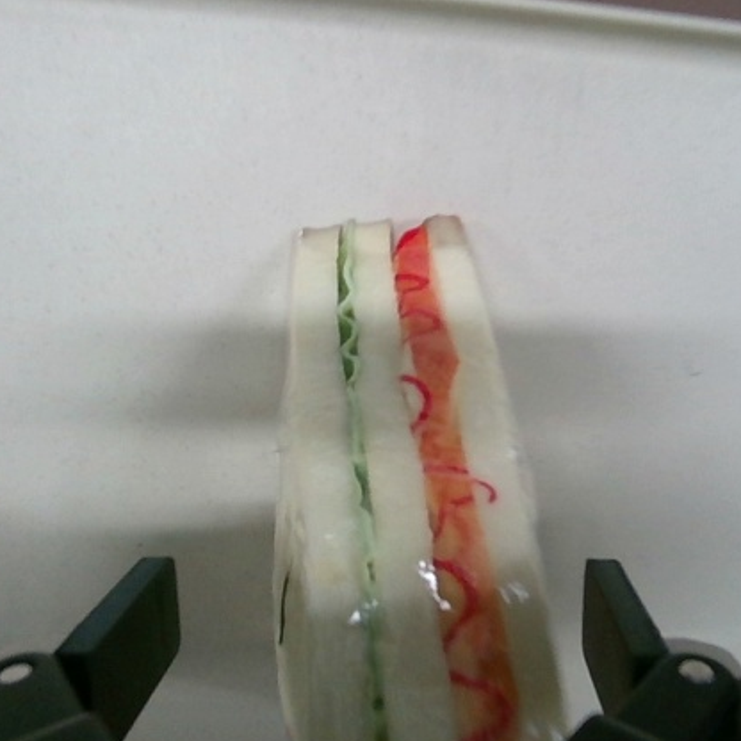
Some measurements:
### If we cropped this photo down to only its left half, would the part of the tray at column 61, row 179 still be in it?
Yes.

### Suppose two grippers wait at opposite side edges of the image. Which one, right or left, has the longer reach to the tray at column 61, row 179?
Right.

